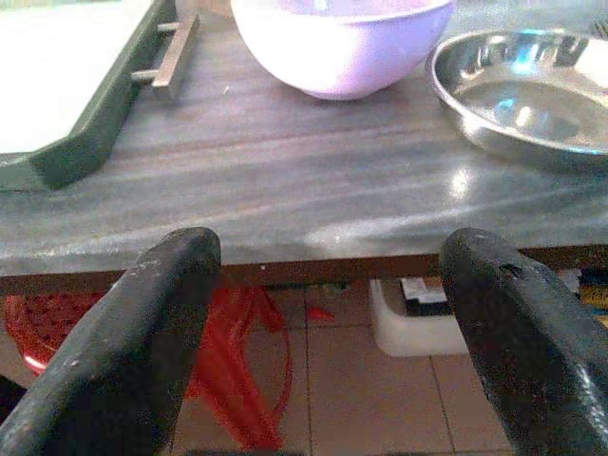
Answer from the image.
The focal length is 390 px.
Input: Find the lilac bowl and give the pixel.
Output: x=341, y=42
